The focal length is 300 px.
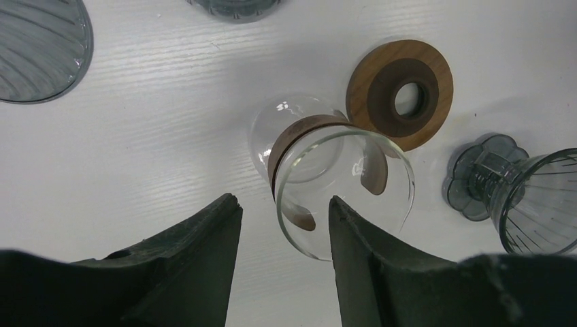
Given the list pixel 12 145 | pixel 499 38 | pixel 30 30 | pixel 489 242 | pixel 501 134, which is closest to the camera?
pixel 30 30

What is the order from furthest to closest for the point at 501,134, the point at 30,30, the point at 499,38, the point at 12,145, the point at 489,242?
the point at 489,242, the point at 501,134, the point at 499,38, the point at 12,145, the point at 30,30

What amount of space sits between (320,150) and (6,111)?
25.3cm

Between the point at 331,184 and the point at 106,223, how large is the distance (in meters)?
0.21

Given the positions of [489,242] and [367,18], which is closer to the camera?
[367,18]

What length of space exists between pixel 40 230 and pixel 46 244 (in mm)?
15

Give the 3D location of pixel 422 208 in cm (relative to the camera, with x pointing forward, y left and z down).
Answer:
(32.1, -14.1, 4.6)

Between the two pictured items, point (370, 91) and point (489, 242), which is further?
point (489, 242)

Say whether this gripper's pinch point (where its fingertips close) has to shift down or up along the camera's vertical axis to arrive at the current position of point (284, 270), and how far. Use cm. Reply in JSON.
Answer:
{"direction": "down", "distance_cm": 9.4}

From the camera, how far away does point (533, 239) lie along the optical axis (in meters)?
0.28

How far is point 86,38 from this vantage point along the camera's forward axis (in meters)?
0.22

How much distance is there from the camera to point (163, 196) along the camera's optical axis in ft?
0.88

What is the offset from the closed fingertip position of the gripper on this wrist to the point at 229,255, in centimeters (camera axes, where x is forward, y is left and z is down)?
(-2.5, 2.2, 2.1)

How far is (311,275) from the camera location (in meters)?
0.32

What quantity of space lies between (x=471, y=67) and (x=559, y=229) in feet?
0.56

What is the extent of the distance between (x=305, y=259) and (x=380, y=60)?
0.21m

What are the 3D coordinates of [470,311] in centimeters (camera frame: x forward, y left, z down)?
(3.3, -2.0, 1.6)

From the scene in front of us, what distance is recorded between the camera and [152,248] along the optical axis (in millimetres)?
80

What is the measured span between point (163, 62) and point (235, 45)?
0.06 m

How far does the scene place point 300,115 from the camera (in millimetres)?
266

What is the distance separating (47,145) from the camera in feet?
0.78

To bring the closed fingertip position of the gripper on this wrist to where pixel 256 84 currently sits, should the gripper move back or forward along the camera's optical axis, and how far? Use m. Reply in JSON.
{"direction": "forward", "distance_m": 0.102}

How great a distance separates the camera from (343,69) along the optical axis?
0.851 ft

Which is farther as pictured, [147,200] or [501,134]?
[501,134]

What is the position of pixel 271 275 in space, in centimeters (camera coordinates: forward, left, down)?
(31.4, 2.3, 11.6)

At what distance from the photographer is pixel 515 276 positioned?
0.105 ft

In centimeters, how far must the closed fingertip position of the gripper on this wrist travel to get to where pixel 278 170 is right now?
2.1
